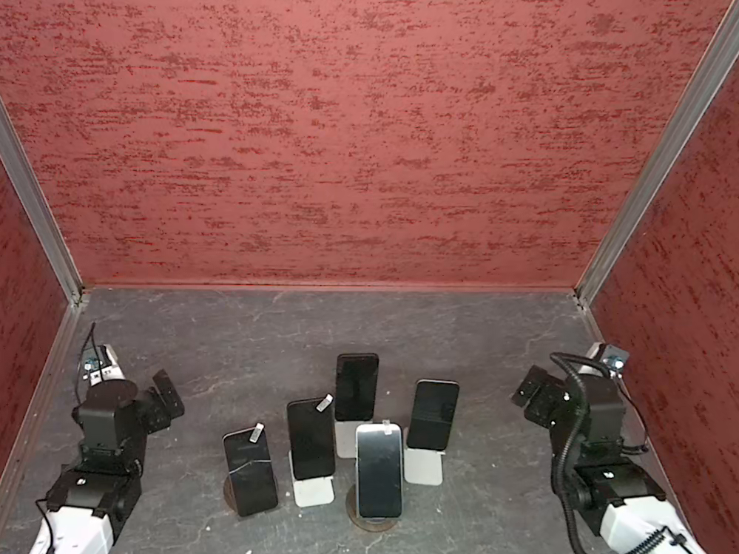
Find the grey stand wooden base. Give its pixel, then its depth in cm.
(368, 524), 88.7 cm
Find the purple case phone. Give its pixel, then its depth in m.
(248, 460), 0.854 m
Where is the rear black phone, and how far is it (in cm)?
(356, 376), 109.6 cm
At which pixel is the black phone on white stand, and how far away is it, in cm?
(314, 414), 84.6 cm
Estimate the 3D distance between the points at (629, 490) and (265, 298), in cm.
82.5
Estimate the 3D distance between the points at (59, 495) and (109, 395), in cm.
11.8
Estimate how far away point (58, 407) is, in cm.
103.8
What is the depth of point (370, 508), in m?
0.840
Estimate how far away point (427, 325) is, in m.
1.179
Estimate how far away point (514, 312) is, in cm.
119.8
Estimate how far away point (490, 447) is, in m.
0.989
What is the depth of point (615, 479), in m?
0.593
